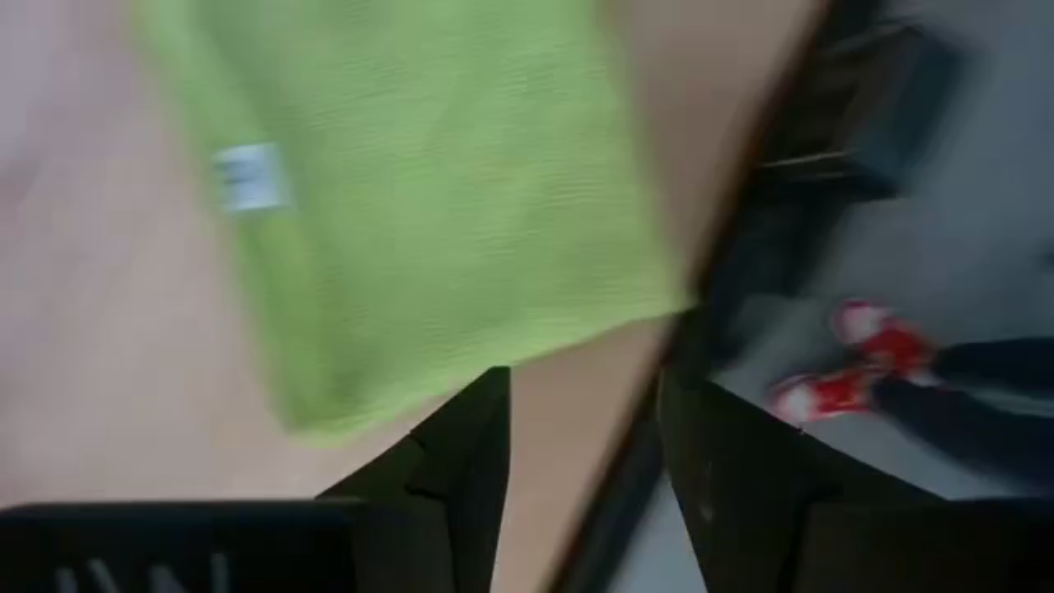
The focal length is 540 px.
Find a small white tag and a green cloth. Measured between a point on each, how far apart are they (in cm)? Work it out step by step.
Small white tag: pixel (247, 163), depth ≈ 18.9 cm
Green cloth: pixel (458, 249), depth ≈ 19.8 cm
Gap in the image plane ≈ 8.0 cm
Depth gap = 19.8 − 18.9 = 0.9 cm
Distance = √(gap in the image plane² + depth gap²) = √(8.0² + 0.9²) = 8.1 cm
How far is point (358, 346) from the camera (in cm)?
19.7
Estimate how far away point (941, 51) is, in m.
0.149
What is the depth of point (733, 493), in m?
0.074
